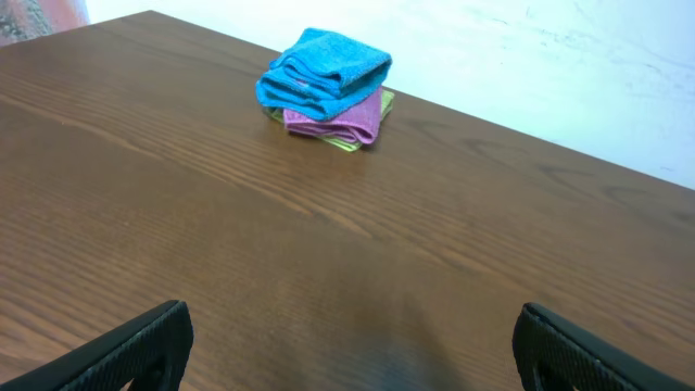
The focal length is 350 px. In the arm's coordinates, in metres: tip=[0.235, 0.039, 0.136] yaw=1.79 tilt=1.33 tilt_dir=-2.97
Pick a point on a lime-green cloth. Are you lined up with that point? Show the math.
Lime-green cloth: pixel (274, 112)
Spot straight below the gripper: below the picture
Offset right in the picture ≈ -0.068 m
Offset up in the picture ≈ 0.343 m
Picture right, in the arm's axes = (cos(yaw), sin(yaw)) = (cos(1.79), sin(1.79)) = (-0.217, 0.976)
Picture up, in the arm's axes = (-sin(yaw), cos(yaw)) = (-0.976, -0.217)
Move = offset right × picture right + offset up × picture up = -0.068 × (-0.217, 0.976) + 0.343 × (-0.976, -0.217) = (-0.320, -0.141) m
New position = tip + move = (0.235, 0.039) + (-0.320, -0.141) = (-0.085, -0.102) m
Distance to move = √((-0.320)² + (-0.141)²) = 0.350 m
Lined up (within 0.02 m)? 0.350 ≥ 0.02, so no
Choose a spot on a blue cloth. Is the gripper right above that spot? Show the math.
Blue cloth: pixel (329, 71)
Spot straight below the gripper: below the picture
Offset right in the picture ≈ -0.013 m
Offset up in the picture ≈ 0.330 m
Picture right, in the arm's axes = (cos(yaw), sin(yaw)) = (cos(1.79), sin(1.79)) = (-0.217, 0.976)
Picture up, in the arm's axes = (-sin(yaw), cos(yaw)) = (-0.976, -0.217)
Move = offset right × picture right + offset up × picture up = -0.013 × (-0.217, 0.976) + 0.330 × (-0.976, -0.217) = (-0.319, -0.084) m
New position = tip + move = (0.235, 0.039) + (-0.319, -0.084) = (-0.084, -0.045) m
Distance to move = √((-0.319)² + (-0.084)²) = 0.330 m
Lined up (within 0.02 m)? 0.330 ≥ 0.02, so no
